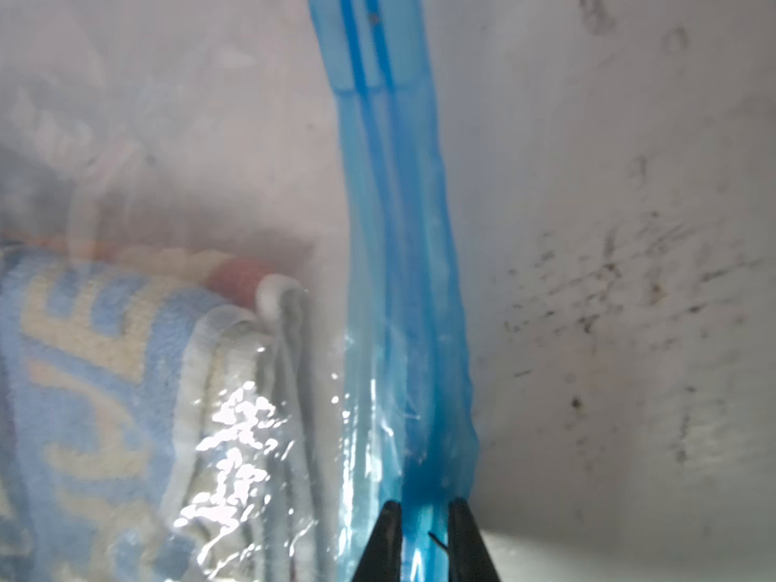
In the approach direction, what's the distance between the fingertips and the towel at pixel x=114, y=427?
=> 1.3 centimetres
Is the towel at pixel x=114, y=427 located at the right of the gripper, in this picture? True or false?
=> false
